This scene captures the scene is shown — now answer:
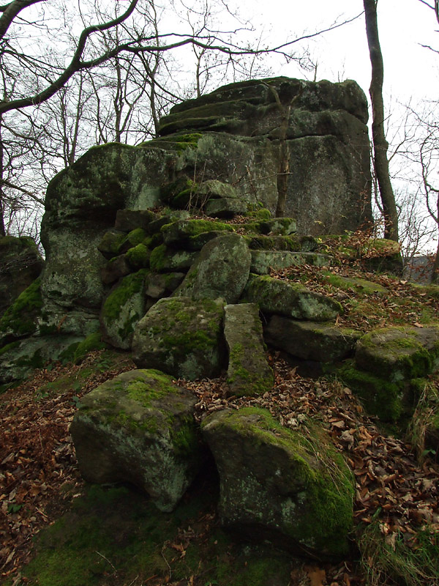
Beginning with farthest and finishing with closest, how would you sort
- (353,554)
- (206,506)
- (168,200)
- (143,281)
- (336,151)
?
(336,151) > (168,200) > (143,281) > (206,506) > (353,554)

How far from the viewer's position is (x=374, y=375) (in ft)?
13.4

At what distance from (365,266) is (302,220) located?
378cm

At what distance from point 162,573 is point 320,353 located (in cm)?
277

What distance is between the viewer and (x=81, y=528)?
3547 millimetres

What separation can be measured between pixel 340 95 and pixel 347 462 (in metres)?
12.8

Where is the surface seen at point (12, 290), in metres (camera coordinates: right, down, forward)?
(-5.77, -0.07, 10.32)

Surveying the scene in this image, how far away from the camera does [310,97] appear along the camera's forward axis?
40.8 feet

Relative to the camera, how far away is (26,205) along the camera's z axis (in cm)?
1113

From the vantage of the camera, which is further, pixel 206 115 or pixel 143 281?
pixel 206 115

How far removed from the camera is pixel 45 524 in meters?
3.66

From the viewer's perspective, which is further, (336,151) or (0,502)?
(336,151)

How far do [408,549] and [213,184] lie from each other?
7.77 metres

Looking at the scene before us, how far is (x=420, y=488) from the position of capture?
310 centimetres

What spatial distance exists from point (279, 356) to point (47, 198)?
7.52m

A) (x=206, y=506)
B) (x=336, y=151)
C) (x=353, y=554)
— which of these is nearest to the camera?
(x=353, y=554)

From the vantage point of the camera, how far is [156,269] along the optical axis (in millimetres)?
7152

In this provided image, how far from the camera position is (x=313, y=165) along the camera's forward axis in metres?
11.8

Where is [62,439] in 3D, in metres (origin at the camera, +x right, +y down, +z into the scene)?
(-2.00, 1.87, 4.71)

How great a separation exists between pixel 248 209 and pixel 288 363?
16.6ft

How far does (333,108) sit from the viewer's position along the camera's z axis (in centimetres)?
1255

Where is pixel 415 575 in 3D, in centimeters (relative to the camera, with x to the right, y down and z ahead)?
(133, 191, 251)

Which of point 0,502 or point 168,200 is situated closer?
point 0,502
